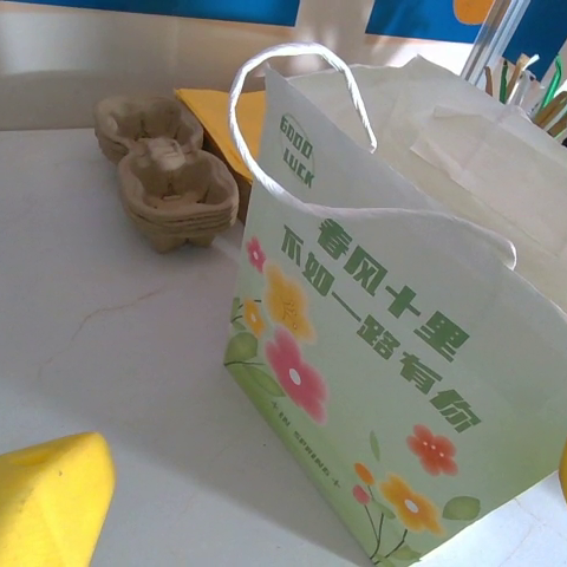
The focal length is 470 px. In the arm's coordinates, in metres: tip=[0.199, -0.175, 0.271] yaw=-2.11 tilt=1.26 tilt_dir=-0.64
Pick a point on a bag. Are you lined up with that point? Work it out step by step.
Bag: pixel (422, 356)
Going straight down, the gripper lands: below the image
Offset right in the image ≈ 0.060 m
Offset up in the image ≈ 0.083 m
Image right, in the arm's axes = (cos(yaw), sin(yaw)) = (cos(-2.11), sin(-2.11)) = (-0.513, -0.858)
Image up, in the arm's axes = (-sin(yaw), cos(yaw)) = (0.858, -0.513)
Move = offset right × image right + offset up × image up = 0.060 × (-0.513, -0.858) + 0.083 × (0.858, -0.513) = (0.040, -0.094) m
New position = tip + move = (0.199, -0.175) + (0.040, -0.094) = (0.239, -0.269) m
Distance to move = √(0.040² + (-0.094)²) = 0.102 m
Lined up (within 0.02 m)? 0.102 ≥ 0.02, so no
